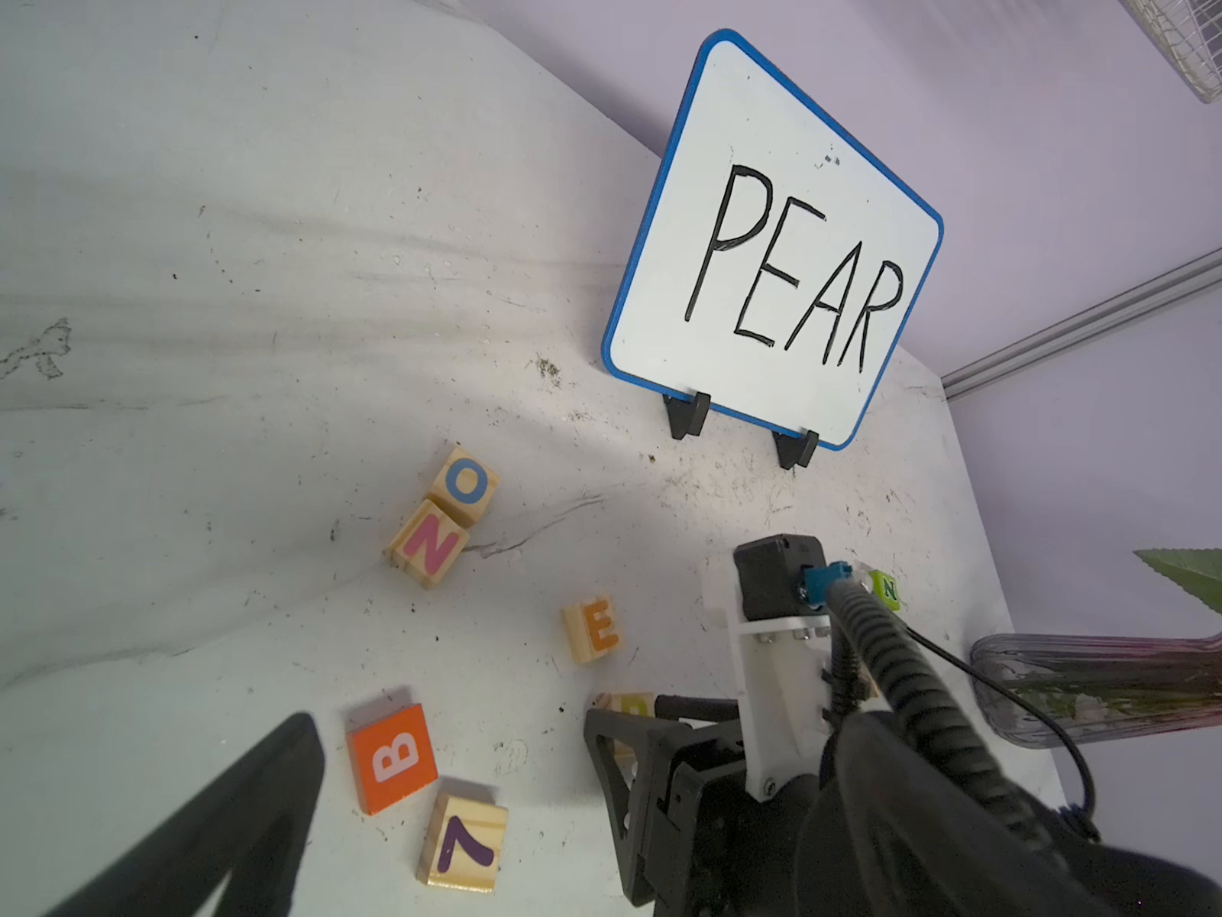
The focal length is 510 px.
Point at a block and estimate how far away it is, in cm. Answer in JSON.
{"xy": [463, 832], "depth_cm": 21.8}
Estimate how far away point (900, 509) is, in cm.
59.3
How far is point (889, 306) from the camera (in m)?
0.47
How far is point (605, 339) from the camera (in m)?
0.35
